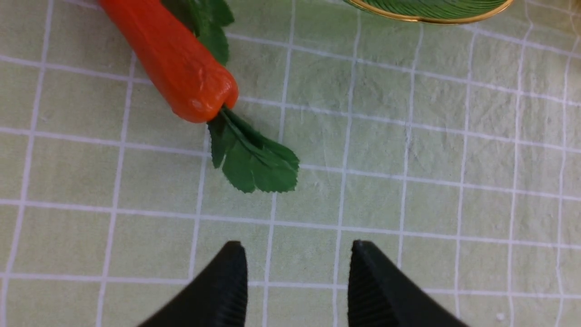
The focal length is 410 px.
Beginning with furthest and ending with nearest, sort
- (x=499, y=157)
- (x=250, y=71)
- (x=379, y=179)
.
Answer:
1. (x=499, y=157)
2. (x=379, y=179)
3. (x=250, y=71)

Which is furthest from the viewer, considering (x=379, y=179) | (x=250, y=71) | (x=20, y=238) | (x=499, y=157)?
(x=499, y=157)

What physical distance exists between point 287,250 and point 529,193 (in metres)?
0.20

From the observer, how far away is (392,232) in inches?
11.53

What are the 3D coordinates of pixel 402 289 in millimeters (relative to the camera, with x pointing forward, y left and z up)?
(87, -23, -26)

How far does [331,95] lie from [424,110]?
7.4 centimetres

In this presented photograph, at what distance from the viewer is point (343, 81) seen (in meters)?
0.29

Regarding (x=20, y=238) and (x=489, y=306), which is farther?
(x=489, y=306)

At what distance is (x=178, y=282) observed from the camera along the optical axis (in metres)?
0.25

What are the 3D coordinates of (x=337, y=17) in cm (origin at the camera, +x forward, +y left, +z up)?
(28.7, -3.2, 10.6)

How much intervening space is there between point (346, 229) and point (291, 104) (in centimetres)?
9.4

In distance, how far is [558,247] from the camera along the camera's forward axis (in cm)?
33.5

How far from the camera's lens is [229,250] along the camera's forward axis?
0.348 ft

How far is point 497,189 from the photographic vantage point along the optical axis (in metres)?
0.32

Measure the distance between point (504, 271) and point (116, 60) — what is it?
1.026 ft

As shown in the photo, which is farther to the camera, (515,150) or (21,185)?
(515,150)

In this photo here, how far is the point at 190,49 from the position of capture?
0.23 m

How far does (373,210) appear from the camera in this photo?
289mm

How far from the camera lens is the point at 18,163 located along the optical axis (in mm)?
228

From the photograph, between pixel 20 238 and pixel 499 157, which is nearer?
pixel 20 238

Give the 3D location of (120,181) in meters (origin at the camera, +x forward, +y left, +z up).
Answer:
(0.243, 0.102, -0.008)

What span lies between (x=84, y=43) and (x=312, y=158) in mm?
155

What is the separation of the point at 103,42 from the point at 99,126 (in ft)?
0.16
